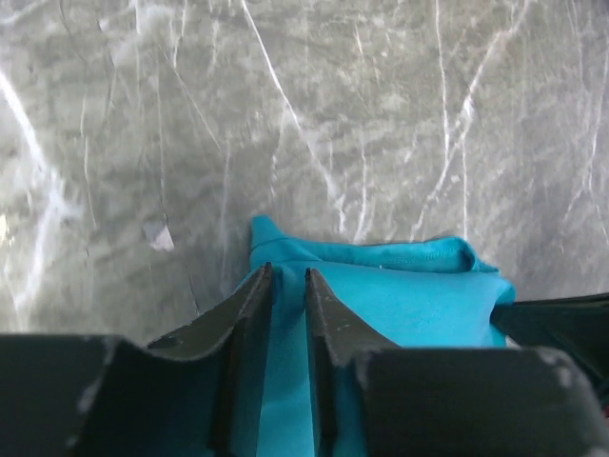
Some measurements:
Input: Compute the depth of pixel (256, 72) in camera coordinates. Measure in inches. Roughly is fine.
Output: Its depth is about 7 in.
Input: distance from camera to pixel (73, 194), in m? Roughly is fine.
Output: I'd estimate 0.14 m.
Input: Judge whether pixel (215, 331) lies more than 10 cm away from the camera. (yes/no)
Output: no
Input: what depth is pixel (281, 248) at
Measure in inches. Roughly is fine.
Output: It's 7 in away.
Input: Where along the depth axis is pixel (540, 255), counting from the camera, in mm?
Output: 332 mm from the camera.
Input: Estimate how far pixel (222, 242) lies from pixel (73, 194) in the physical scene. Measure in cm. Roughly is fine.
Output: Estimated: 6 cm.
